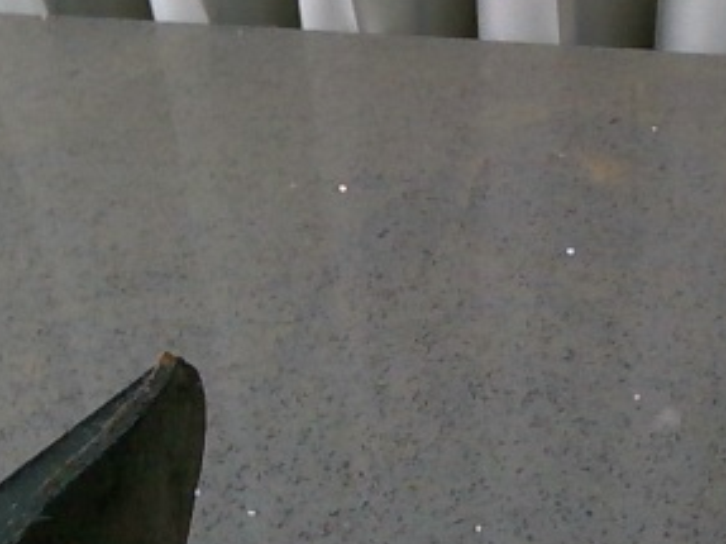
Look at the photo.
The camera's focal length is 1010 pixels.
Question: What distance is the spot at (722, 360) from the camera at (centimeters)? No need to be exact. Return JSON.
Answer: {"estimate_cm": 44}

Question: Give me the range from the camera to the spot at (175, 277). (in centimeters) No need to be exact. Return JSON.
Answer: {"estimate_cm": 52}

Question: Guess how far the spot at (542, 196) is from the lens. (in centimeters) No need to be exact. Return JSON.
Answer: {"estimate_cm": 55}

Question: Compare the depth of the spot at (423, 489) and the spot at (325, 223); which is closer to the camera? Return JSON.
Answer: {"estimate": "spot at (423, 489)"}

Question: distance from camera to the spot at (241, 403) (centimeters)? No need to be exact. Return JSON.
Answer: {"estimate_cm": 45}

